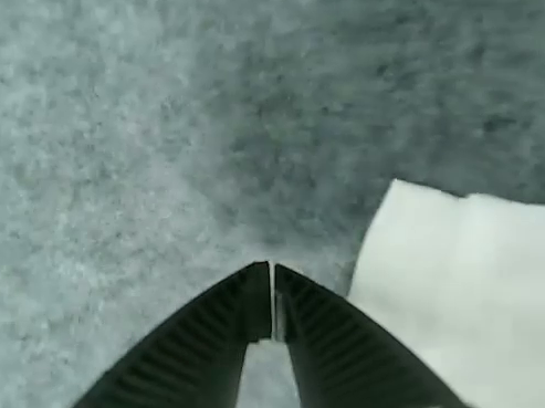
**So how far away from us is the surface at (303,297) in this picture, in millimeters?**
116 millimeters

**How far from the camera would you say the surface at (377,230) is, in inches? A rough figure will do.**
5 inches

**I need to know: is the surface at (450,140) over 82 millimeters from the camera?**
yes

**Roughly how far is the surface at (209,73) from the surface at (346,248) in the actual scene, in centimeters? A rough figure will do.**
6 centimeters

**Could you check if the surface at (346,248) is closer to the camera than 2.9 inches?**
no

